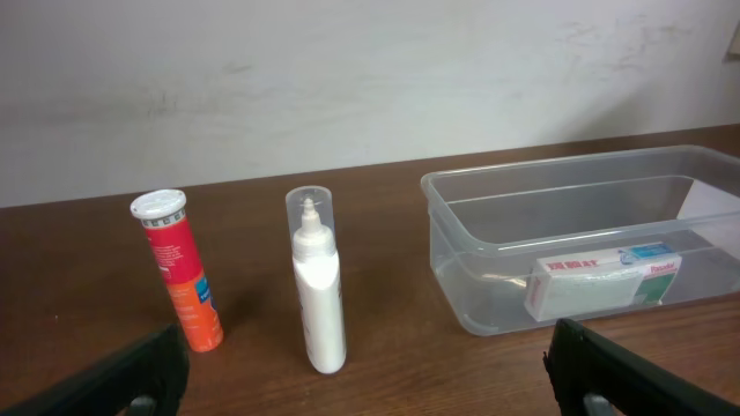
Prompt: Provide the 3D position vector of the white bottle in the camera's frame, axes x right, y down, z forward, in cm.
Response: [-3.5, 2.5, 23.9]

